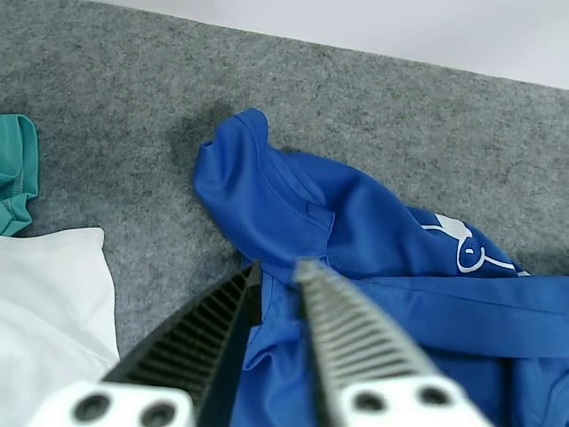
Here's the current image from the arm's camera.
- does the spot at (x=430, y=90) sit closer to the lens than the spot at (x=505, y=377) does
Options: Yes | No
- No
- does the spot at (x=428, y=59) sit closer to the lens than the spot at (x=191, y=388) does
Options: No | Yes
- No
- does the spot at (x=237, y=288) sit closer to the lens than the spot at (x=286, y=338) does
Options: Yes | No
- Yes
- How much distance lies between the spot at (x=428, y=59) and the spot at (x=369, y=378), point to point?
Options: 30 cm | 14 cm
- 30 cm
- Work out how far the spot at (x=369, y=378) is from the camera's viewpoint.
Options: 14 cm | 8 cm
- 8 cm
- For the log: distance between the spot at (x=191, y=388) and the spot at (x=286, y=338)?
Options: 186 cm | 38 cm | 18 cm | 84 cm
- 18 cm
